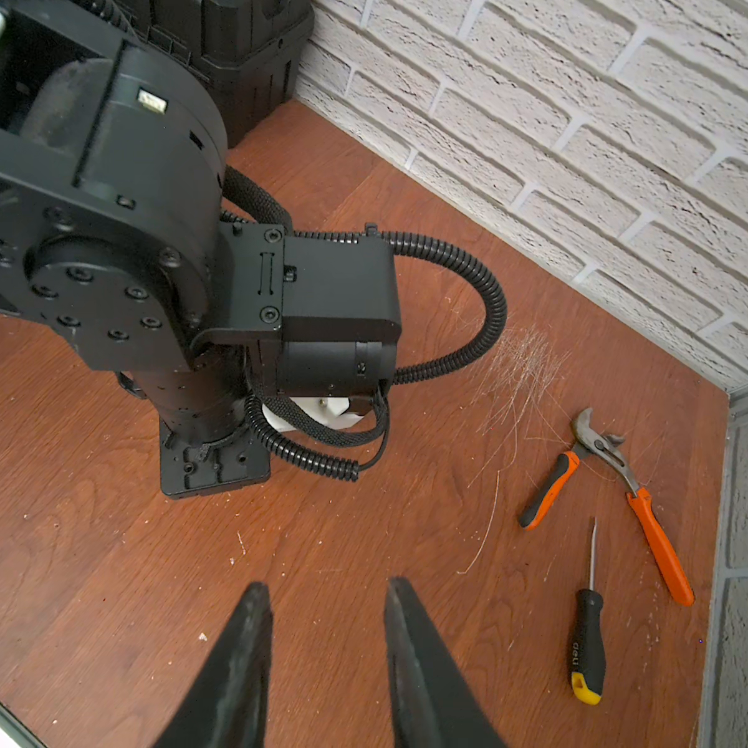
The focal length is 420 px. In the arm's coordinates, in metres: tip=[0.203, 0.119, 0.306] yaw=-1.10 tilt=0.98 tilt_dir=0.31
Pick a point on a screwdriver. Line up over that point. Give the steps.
Screwdriver: pixel (588, 661)
Where the gripper would land: (252, 611)
Error right in the image ≈ 0.299 m
Error up in the image ≈ -0.033 m
Image right, in the arm's axes = (cos(yaw), sin(yaw)) = (cos(-1.10), sin(-1.10)) = (0.454, -0.891)
Image up, in the arm's axes = (-sin(yaw), cos(yaw)) = (0.891, 0.454)
Move = error right × image right + error up × image up = 0.299 × (0.454, -0.891) + (-0.033) × (0.891, 0.454) = (0.106, -0.281) m
Goal = tip + move = (0.203, 0.119) + (0.106, -0.281) = (0.309, -0.162) m
Distance to move = √(0.106² + (-0.281)²) = 0.300 m
Lined up to begin with (within 0.02 m)? 0.300 ≥ 0.02, so no
